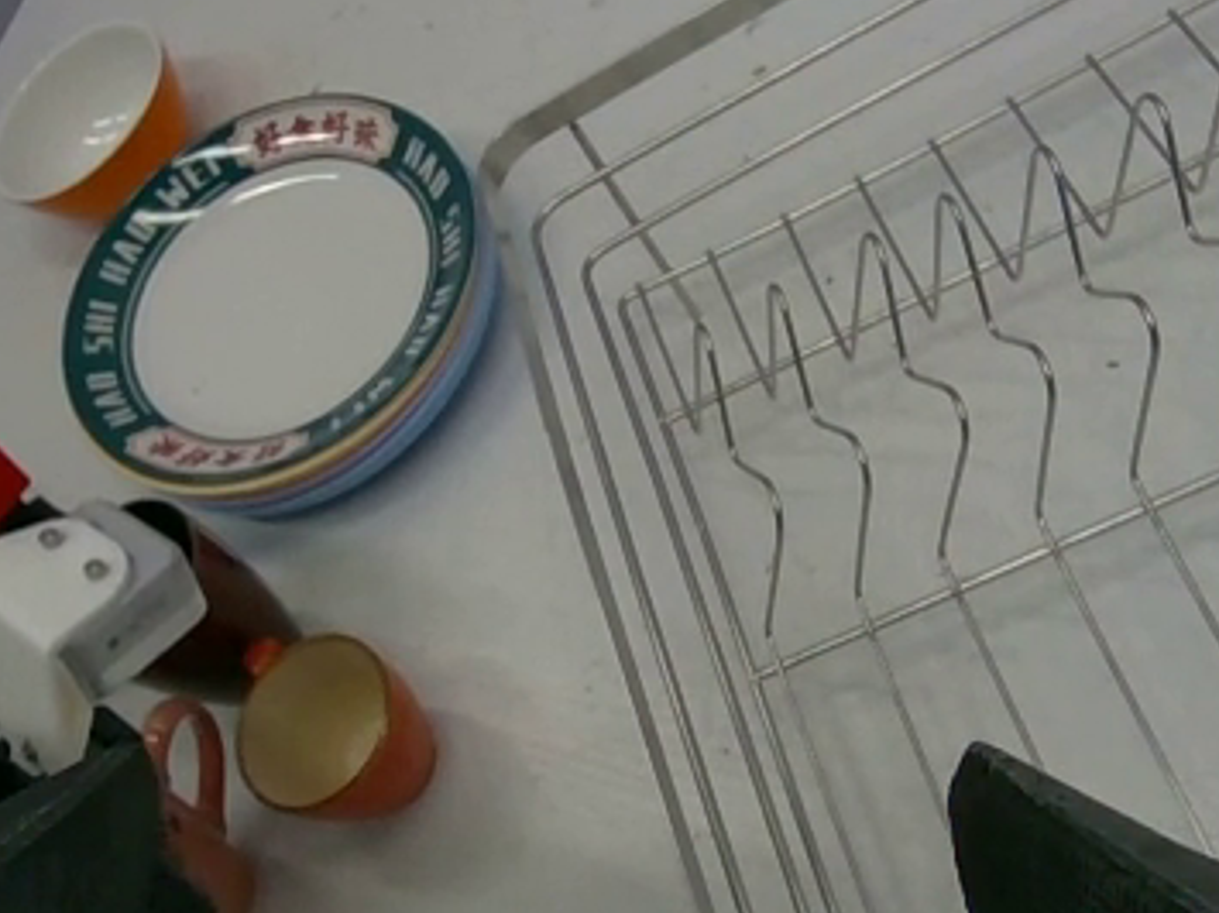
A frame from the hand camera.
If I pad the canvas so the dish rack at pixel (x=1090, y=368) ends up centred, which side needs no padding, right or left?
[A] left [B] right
[A]
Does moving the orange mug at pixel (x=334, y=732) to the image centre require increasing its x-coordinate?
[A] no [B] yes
[B]
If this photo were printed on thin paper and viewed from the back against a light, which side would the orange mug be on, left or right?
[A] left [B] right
[B]
